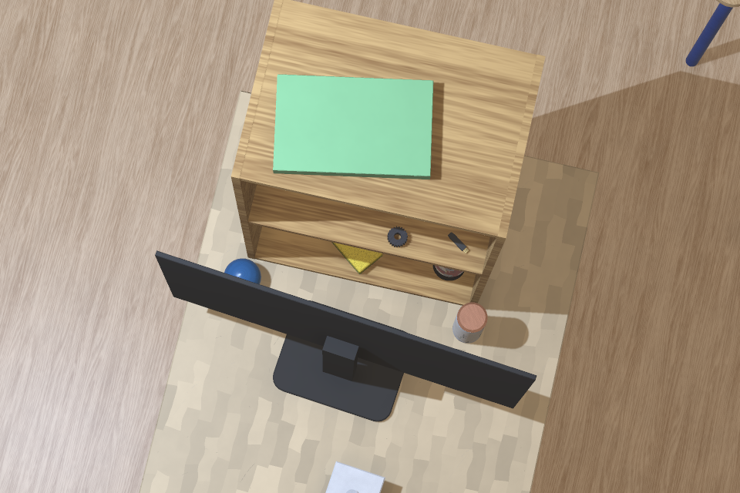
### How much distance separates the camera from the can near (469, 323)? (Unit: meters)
3.5 m

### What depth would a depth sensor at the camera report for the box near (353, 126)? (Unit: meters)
3.0 m

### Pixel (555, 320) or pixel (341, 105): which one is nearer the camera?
pixel (341, 105)

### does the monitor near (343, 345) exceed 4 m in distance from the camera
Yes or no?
no

